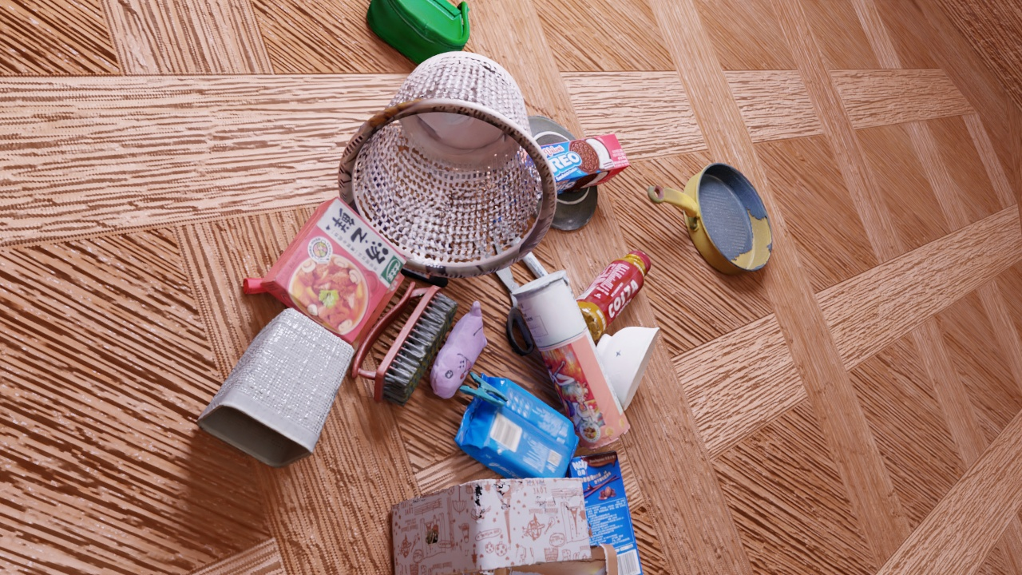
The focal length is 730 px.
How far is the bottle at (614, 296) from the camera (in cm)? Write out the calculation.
Edges: (645, 253), (587, 326)
Physical span ≈ 12.9 cm
Span in pixels = √((645 − 587)² + (326 − 253)²) = 93 px
Depth = focal length × physical span ÷ span in pixels = 730 × 12.9 ÷ 93 = 101.3 cm
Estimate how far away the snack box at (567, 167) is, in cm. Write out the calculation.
Edges: (528, 174), (625, 154)
Physical span ≈ 13.4 cm
Span in pixels = √((625 − 528)² + (174 − 154)²) = 99 px
Depth = focal length × physical span ÷ span in pixels = 730 × 13.4 ÷ 99 = 98.8 cm
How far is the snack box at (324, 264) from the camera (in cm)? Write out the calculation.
Edges: (339, 198), (256, 293)
Physical span ≈ 13.0 cm
Span in pixels = √((339 − 256)² + (293 − 198)²) = 126 px
Depth = focal length × physical span ÷ span in pixels = 730 × 13.0 ÷ 126 = 75.3 cm
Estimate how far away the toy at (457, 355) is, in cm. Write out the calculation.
Edges: (481, 310), (432, 390)
Physical span ≈ 10.7 cm
Span in pixels = √((481 − 432)² + (390 − 310)²) = 94 px
Depth = focal length × physical span ÷ span in pixels = 730 × 10.7 ÷ 94 = 83.1 cm
